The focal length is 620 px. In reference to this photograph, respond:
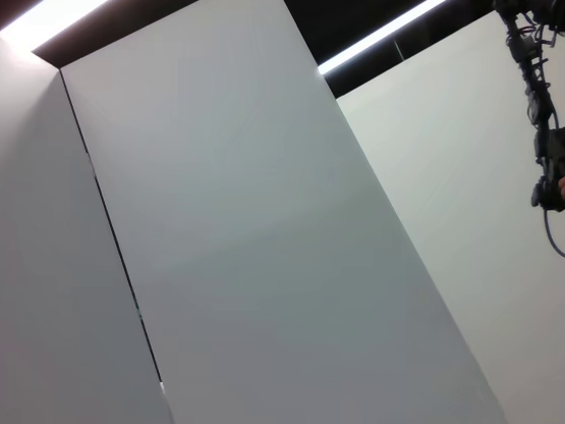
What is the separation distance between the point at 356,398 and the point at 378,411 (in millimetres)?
33

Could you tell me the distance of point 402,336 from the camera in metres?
0.874

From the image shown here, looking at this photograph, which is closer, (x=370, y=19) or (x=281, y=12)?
(x=281, y=12)

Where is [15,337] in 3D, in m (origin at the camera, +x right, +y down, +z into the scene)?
(-0.325, 0.153, 0.758)

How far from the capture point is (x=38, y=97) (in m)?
1.094

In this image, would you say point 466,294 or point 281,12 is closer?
point 281,12

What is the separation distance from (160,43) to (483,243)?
4.256ft

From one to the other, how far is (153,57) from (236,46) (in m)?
0.167

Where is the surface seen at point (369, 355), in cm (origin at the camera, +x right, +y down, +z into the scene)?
(12.2, 20.2, 88.0)

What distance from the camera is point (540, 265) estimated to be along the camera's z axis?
6.384 ft

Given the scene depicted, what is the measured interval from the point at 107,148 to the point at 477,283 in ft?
4.342

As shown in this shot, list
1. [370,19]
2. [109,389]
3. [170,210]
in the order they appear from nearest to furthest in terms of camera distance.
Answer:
[109,389]
[170,210]
[370,19]

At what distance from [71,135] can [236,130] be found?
1.034ft

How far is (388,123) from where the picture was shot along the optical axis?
90.85 inches

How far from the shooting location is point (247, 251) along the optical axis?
0.982 m

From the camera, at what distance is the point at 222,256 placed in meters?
0.995

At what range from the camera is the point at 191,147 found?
107.0 centimetres

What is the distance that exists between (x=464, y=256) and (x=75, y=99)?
1349 mm

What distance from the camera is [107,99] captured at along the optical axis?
1.155 meters

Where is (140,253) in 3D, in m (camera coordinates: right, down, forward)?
(-0.239, 0.070, 1.044)

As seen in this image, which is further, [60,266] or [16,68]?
[16,68]

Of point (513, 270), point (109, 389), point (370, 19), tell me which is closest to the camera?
point (109, 389)

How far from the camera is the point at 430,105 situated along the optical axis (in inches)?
89.19
